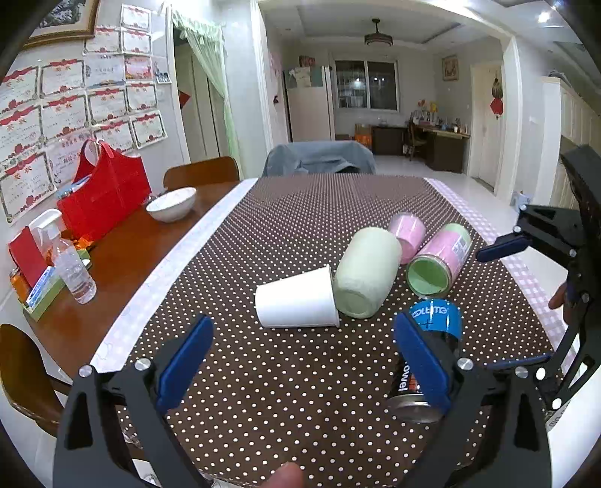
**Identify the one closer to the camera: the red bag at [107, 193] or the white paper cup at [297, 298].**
The white paper cup sits closer.

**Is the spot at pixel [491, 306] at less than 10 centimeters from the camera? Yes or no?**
No

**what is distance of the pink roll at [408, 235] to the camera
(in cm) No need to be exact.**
That's 33 centimeters.

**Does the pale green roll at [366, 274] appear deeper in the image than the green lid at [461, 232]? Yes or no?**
No

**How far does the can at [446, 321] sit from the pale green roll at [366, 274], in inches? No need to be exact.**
Approximately 4 inches.

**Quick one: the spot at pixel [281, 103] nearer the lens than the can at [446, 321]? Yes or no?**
No

